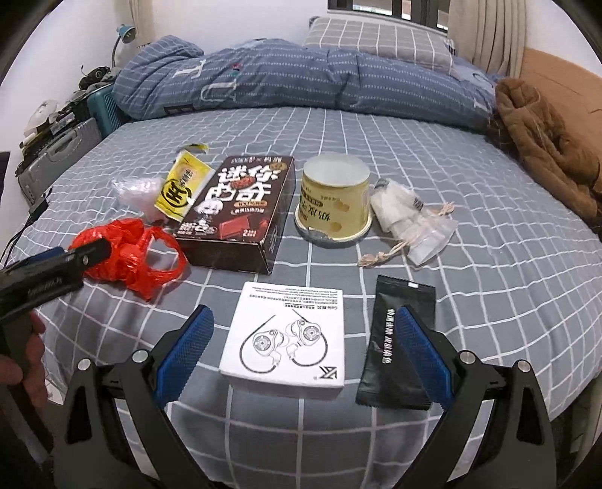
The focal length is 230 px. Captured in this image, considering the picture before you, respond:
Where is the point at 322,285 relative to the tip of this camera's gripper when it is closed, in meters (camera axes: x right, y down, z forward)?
(0.013, -0.001, 0.073)

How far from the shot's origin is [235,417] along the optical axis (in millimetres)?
119

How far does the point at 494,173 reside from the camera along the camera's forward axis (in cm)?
40.1

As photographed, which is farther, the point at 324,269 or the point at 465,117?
the point at 465,117

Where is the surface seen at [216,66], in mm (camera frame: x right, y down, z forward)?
(-311, -618, 580)

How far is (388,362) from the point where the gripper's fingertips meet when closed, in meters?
0.077

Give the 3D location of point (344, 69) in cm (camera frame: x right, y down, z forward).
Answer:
(11.5, -53.9, 55.4)

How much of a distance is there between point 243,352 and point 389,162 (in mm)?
387

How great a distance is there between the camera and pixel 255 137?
46.8cm

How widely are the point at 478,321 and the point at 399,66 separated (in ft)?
2.520

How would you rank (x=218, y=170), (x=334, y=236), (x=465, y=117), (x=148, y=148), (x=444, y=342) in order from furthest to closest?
(x=465, y=117), (x=148, y=148), (x=218, y=170), (x=334, y=236), (x=444, y=342)

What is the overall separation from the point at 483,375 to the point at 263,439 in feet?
0.444

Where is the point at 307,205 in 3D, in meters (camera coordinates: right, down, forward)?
(0.001, -0.039, 0.225)

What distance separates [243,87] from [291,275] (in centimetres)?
70.5

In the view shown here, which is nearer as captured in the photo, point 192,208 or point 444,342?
point 444,342

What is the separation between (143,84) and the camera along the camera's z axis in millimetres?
614

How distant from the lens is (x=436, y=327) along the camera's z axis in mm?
169

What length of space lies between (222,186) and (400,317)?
0.212m

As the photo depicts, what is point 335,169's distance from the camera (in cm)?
21.2

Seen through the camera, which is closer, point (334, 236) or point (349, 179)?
point (349, 179)

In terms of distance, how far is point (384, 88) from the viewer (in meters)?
0.575

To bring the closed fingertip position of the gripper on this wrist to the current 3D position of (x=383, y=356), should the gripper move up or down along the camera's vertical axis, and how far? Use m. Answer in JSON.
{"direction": "down", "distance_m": 0.044}

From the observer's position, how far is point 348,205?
209mm

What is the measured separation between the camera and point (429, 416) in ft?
0.389

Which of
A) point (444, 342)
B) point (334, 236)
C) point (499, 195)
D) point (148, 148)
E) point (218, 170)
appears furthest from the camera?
point (148, 148)

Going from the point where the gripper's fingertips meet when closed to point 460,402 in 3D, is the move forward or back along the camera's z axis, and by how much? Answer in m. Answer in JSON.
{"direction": "back", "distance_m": 0.085}

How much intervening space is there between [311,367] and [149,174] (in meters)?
0.441
